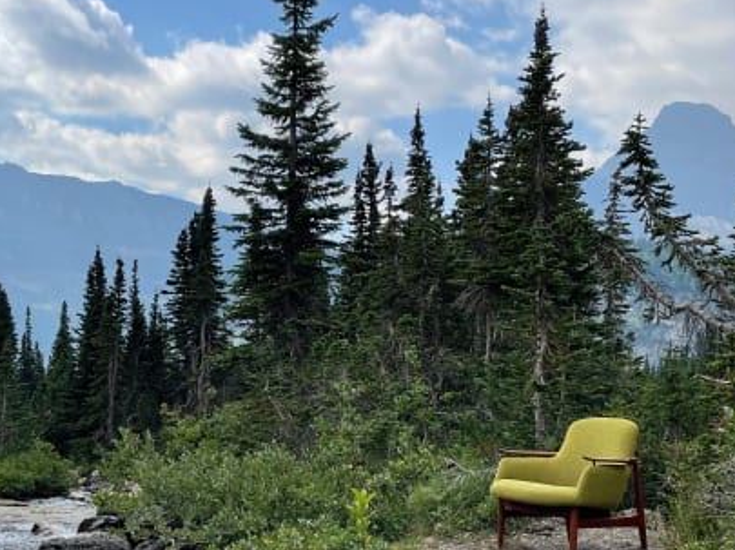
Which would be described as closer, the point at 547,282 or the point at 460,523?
the point at 460,523

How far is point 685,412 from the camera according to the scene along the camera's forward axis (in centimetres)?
1665

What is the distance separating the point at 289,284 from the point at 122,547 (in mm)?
11136

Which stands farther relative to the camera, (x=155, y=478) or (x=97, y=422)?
(x=97, y=422)

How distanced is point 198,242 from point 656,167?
1633 inches

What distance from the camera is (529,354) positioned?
651 inches

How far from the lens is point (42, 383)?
223 ft

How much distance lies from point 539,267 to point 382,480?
243 inches

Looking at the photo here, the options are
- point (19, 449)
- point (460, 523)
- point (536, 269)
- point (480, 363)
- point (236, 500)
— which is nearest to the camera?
point (460, 523)

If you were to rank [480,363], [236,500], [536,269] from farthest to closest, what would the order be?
[480,363] > [536,269] > [236,500]

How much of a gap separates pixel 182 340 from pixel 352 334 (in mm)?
29707

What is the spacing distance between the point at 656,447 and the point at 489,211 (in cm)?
1553

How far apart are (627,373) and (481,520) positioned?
9595 mm

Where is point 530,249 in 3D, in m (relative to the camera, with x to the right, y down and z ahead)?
(3.34, -0.50, 15.94)

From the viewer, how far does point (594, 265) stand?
17.5 meters

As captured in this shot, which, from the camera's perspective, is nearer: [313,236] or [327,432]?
[327,432]

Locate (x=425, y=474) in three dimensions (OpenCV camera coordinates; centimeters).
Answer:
(93, 320, 1218)

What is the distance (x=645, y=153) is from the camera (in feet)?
49.8

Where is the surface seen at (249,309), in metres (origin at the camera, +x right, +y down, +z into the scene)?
(-3.47, 1.04, 22.78)

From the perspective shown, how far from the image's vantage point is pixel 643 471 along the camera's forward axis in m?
12.6

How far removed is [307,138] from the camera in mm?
24233

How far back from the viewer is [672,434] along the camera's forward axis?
51.8ft

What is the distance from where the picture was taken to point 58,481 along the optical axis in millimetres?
43802
